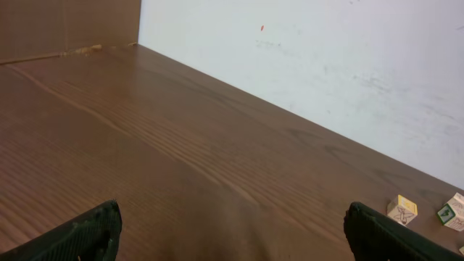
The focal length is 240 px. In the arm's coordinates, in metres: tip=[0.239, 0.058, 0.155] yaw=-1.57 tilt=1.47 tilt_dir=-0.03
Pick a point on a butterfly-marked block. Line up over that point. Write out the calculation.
Butterfly-marked block: at (402, 207)
Going straight down, the gripper lands: below the image
Offset right in the image ~ 0.320 m
Offset up in the image ~ 0.187 m
Image right, in the arm's axes = (cos(yaw), sin(yaw)) = (cos(-1.57), sin(-1.57)) = (0.001, -1.000)
Image up, in the arm's axes = (-sin(yaw), cos(yaw)) = (1.000, 0.001)
Move = offset right * image right + offset up * image up = 0.320 * (0.001, -1.000) + 0.187 * (1.000, 0.001) = (0.187, -0.320) m
Goal = tip + move = (0.239, 0.058) + (0.187, -0.320) = (0.426, -0.262) m
Length of the move = sqrt(0.187**2 + (-0.320)**2) = 0.371 m
Lined up before moving (within 0.02 m)? 0.371 >= 0.02, so no
